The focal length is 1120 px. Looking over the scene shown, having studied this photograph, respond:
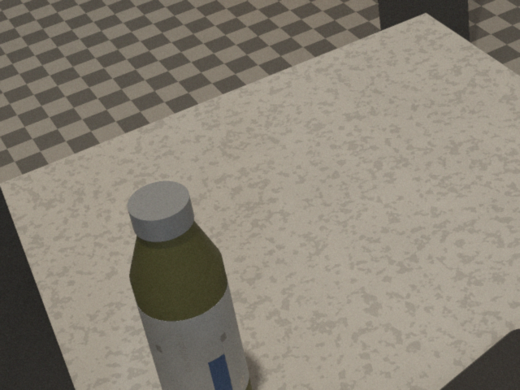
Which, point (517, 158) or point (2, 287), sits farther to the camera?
point (517, 158)

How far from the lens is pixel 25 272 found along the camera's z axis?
0.51 metres

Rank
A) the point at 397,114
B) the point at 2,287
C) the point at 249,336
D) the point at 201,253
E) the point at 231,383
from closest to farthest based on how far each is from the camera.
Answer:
the point at 2,287 → the point at 201,253 → the point at 231,383 → the point at 249,336 → the point at 397,114

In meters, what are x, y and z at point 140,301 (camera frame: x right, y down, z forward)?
(-0.058, 0.052, 0.551)

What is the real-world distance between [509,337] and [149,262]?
20.3 cm

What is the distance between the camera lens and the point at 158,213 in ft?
1.72

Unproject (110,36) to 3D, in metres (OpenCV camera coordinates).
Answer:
(-0.335, -0.353, 2.511)

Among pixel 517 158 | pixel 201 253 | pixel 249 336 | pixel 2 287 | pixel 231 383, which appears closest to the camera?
pixel 2 287

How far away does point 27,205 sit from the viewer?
78.6cm

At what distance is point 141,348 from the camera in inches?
25.86

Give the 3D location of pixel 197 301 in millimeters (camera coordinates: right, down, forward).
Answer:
(-30, 51, 543)

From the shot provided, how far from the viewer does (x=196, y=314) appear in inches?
21.56

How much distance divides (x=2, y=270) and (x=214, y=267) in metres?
0.11

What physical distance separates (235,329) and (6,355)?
12.5cm

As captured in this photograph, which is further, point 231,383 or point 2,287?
point 231,383

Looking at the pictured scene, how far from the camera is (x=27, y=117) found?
2.29m

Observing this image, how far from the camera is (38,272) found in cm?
72.6

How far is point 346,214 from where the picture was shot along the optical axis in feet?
2.38

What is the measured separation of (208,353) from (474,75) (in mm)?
364

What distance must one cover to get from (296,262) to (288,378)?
0.10 meters

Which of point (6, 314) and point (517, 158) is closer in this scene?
point (6, 314)

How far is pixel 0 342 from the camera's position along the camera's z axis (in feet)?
1.63

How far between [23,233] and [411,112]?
11.21 inches
